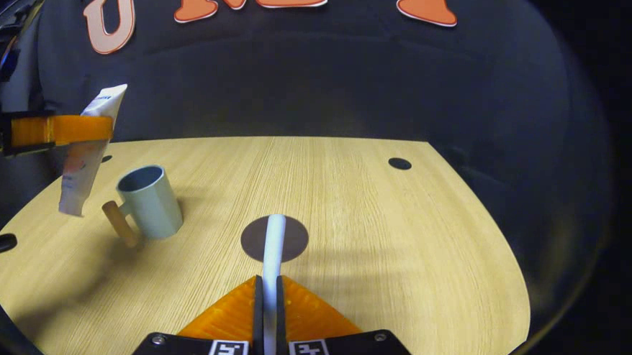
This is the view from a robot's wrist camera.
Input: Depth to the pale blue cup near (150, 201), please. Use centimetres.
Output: 23.1 centimetres
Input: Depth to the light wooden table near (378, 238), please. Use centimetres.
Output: 30.1 centimetres
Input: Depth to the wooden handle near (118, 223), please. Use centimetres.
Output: 19.2 centimetres
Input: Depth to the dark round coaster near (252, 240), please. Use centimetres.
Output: 28.6 centimetres
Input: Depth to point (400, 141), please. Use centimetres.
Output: 59.9 centimetres
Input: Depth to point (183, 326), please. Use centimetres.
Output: 16.2 centimetres
